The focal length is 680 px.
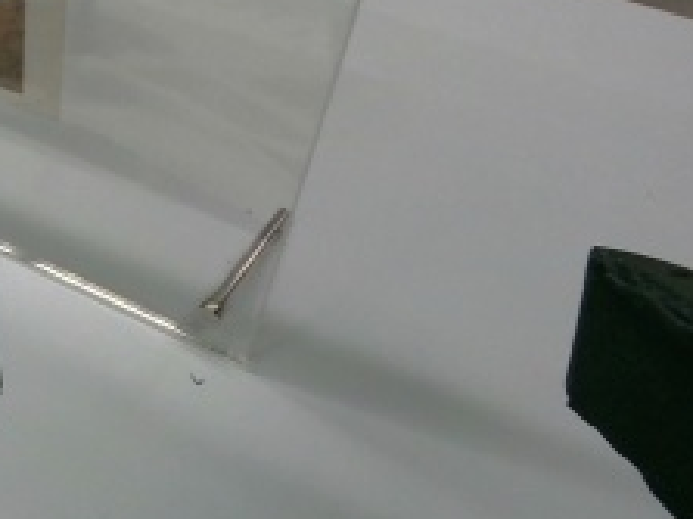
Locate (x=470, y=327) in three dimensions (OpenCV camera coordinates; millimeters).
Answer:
(41, 23, 241)

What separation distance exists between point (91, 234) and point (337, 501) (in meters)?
0.120

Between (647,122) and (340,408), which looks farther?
(647,122)

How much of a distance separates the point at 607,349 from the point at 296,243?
0.532 feet

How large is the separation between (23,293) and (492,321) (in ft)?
0.518

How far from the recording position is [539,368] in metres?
0.237

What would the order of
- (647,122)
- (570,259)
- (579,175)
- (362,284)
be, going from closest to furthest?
(362,284) < (570,259) < (579,175) < (647,122)

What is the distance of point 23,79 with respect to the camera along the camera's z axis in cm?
18.1

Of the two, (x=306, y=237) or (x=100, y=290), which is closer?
(x=100, y=290)

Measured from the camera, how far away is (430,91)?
338 millimetres

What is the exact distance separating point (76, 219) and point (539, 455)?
16.8 centimetres

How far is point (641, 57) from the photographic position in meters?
0.409

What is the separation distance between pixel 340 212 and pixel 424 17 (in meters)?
0.180

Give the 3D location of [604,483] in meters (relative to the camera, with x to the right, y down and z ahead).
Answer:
(0.073, 0.064, 0.213)

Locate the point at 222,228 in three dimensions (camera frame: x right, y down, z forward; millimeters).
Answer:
(-46, -11, 244)

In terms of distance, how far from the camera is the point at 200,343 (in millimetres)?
209

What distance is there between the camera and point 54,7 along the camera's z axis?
16.9 centimetres

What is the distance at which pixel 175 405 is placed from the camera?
7.56 inches

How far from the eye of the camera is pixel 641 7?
0.459 meters

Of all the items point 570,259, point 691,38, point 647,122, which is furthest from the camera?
point 691,38

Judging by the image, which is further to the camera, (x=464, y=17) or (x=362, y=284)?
(x=464, y=17)

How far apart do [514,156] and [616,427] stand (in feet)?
0.765

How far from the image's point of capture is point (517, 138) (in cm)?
32.6
